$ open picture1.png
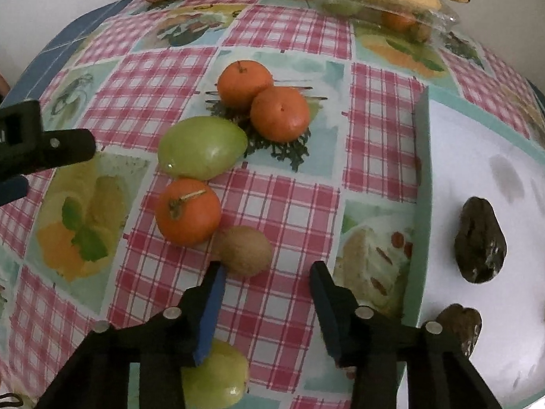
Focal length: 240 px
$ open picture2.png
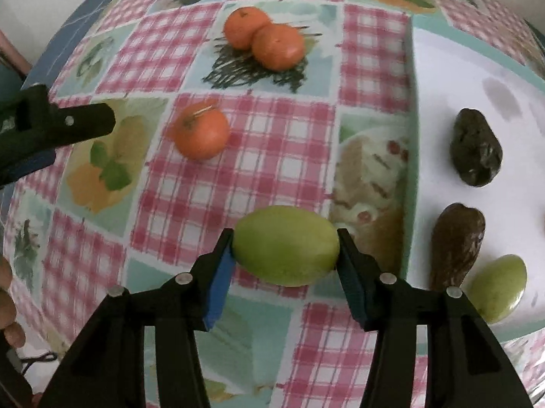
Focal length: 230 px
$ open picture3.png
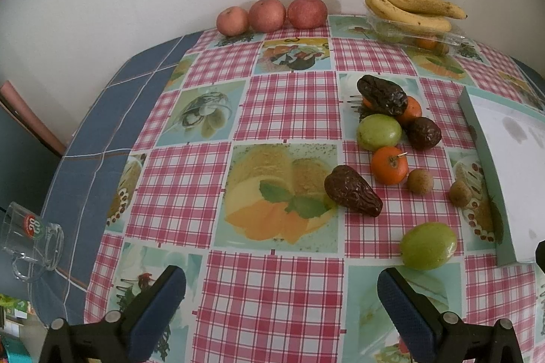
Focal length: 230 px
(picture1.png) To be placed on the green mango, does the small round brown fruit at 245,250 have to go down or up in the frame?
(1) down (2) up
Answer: (2) up
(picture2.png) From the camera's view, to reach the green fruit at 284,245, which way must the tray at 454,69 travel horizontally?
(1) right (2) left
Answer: (2) left
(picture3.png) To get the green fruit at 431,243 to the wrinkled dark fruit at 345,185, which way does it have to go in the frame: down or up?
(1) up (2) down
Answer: (1) up
